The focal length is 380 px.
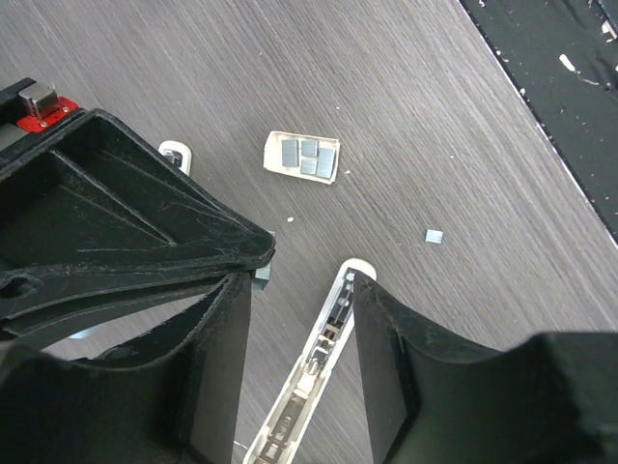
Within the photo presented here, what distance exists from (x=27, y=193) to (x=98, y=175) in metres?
0.022

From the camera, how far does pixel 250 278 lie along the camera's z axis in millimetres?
145

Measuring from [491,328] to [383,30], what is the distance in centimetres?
23.8

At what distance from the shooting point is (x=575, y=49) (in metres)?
0.244

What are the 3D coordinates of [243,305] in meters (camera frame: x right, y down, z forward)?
(-0.023, 0.024, 0.129)

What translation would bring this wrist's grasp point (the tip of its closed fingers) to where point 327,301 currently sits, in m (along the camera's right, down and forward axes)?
(0.018, 0.037, 0.166)

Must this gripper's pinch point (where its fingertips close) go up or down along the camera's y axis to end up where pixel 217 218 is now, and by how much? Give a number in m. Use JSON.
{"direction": "up", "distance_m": 0.024}

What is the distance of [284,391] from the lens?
0.291 meters

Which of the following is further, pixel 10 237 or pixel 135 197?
pixel 135 197

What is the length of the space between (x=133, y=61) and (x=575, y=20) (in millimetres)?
339

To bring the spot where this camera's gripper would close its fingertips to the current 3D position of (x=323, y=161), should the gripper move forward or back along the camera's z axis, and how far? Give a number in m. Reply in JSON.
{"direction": "forward", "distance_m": 0.147}

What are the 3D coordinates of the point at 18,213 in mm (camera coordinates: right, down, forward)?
(-90, -6, 116)

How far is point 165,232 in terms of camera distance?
0.430 feet

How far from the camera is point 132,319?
1.274 feet

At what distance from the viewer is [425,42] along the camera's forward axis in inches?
10.49

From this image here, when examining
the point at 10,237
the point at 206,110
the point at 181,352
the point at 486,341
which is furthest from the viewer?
the point at 206,110

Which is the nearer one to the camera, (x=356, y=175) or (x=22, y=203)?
(x=22, y=203)

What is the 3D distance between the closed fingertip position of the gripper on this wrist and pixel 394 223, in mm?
165

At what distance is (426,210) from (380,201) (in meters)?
0.035

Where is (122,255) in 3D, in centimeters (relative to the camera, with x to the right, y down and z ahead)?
(-6.0, 0.7, 12.1)

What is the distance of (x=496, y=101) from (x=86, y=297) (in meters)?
0.271

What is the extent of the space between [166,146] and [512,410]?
335 millimetres

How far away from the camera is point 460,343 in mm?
79

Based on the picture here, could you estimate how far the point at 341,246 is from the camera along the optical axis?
312 mm

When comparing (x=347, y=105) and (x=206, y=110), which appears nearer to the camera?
(x=347, y=105)

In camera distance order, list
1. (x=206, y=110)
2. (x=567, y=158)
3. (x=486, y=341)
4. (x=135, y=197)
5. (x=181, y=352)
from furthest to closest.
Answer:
(x=206, y=110)
(x=486, y=341)
(x=567, y=158)
(x=135, y=197)
(x=181, y=352)

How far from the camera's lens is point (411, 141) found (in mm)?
282
